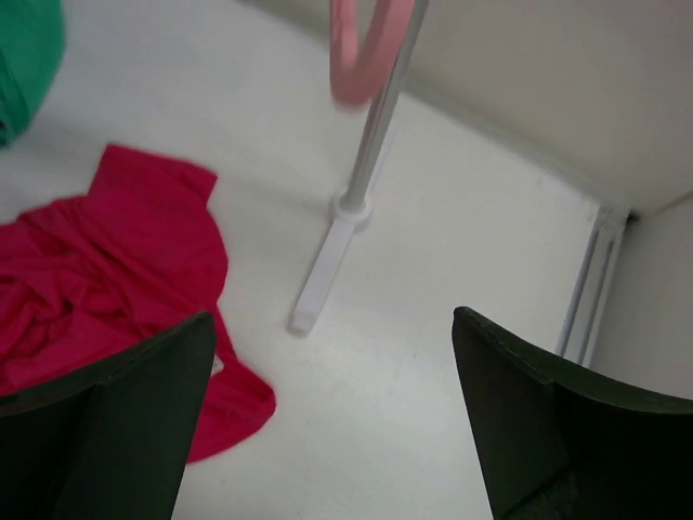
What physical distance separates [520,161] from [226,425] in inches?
23.40

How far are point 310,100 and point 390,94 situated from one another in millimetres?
322

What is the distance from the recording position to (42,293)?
17.29 inches

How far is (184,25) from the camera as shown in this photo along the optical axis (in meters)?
0.68

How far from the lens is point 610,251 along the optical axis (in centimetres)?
68.5

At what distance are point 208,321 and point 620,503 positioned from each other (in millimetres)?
118

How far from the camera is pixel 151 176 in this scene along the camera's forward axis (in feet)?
1.83

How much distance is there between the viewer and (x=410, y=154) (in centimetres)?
67.0

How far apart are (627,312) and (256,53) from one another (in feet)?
2.31

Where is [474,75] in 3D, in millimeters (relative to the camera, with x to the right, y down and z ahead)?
(199, -296, 671)

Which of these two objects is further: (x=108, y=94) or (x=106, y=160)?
(x=108, y=94)

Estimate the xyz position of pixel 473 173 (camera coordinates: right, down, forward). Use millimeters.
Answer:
(199, -142, 680)

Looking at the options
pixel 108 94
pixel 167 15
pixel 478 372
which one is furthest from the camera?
pixel 167 15

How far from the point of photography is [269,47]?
2.279 ft

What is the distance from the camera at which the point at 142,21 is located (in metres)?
0.67

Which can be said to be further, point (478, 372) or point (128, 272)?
point (128, 272)

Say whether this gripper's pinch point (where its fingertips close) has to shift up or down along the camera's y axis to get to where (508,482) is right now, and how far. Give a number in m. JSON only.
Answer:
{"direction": "down", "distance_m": 0.031}

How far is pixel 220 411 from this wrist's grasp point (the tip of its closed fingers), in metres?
0.38

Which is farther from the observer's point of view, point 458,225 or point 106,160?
point 458,225

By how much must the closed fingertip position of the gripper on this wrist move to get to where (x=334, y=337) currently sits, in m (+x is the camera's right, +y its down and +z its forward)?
(-0.013, 0.075, 0.394)

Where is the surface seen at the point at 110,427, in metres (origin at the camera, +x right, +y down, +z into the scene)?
(-0.047, 0.033, 0.084)

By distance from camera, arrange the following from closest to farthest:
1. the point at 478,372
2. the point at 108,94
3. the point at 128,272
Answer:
the point at 478,372 → the point at 128,272 → the point at 108,94

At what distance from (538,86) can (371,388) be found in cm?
50.3

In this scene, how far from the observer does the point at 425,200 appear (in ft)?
2.11

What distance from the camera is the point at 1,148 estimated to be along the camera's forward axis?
21.63 inches

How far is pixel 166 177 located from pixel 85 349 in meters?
0.24

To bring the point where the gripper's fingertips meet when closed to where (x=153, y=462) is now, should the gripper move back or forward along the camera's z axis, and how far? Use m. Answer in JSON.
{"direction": "back", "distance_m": 0.048}
